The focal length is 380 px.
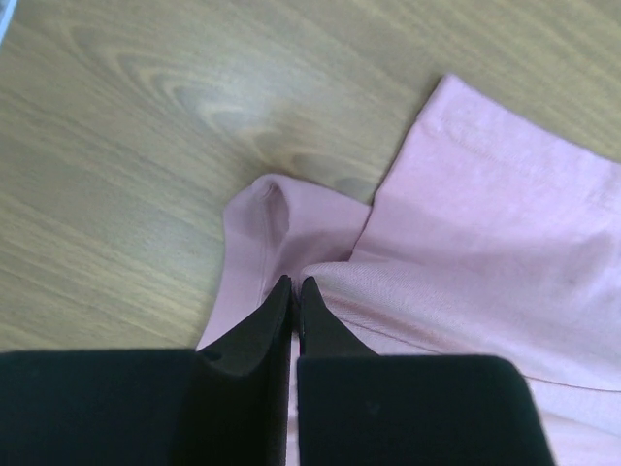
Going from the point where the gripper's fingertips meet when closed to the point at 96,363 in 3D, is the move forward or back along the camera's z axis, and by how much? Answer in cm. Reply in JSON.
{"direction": "back", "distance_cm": 11.7}

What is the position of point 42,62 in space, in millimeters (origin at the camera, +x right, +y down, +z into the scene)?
(-127, -82, 176)

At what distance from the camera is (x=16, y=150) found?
0.605 ft

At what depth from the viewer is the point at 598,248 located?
226 mm

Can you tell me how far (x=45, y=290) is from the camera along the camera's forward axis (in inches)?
7.99

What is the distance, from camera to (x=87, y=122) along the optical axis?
7.26 inches

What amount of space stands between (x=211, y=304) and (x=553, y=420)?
242 mm

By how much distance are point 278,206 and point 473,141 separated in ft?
0.361

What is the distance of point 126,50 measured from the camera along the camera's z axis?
17.8 centimetres

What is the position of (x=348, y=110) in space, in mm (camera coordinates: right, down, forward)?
(18, -66, 196)

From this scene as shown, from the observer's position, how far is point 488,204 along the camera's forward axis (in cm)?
21.3

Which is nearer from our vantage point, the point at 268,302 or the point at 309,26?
the point at 268,302

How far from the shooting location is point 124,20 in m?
0.175

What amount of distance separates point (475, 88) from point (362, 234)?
0.320 feet

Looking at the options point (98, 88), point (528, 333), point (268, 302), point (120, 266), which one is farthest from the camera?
point (528, 333)

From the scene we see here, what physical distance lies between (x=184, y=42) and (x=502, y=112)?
0.166 meters

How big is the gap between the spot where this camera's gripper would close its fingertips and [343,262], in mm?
57

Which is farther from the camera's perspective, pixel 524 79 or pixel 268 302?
pixel 524 79

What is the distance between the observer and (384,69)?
0.192 meters

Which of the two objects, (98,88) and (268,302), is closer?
(268,302)

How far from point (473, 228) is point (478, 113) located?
0.208ft

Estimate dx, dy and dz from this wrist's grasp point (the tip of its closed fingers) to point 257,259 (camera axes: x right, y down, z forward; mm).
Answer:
(-24, -5, 57)

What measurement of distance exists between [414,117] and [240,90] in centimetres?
9.1

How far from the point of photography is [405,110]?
19.8cm

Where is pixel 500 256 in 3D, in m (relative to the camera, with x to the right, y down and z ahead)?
(0.111, 0.011, 0.224)

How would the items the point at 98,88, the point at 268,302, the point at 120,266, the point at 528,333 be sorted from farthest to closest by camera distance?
the point at 528,333, the point at 120,266, the point at 98,88, the point at 268,302

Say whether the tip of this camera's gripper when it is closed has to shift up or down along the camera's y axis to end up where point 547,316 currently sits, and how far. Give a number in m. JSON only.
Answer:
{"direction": "down", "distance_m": 0.032}
